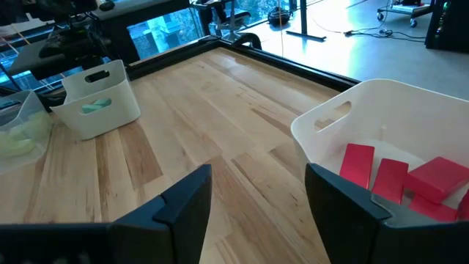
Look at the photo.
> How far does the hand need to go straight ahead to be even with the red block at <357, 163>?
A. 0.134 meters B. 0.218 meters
A
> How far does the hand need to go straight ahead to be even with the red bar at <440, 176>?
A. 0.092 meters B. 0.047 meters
A
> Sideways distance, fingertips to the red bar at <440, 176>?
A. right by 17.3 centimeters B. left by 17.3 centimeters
A
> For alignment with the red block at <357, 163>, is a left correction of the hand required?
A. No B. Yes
A
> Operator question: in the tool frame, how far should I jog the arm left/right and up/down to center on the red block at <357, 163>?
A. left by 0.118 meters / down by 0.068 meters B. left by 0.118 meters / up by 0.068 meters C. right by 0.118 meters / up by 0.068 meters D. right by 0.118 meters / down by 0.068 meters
D
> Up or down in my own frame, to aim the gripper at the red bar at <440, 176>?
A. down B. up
A
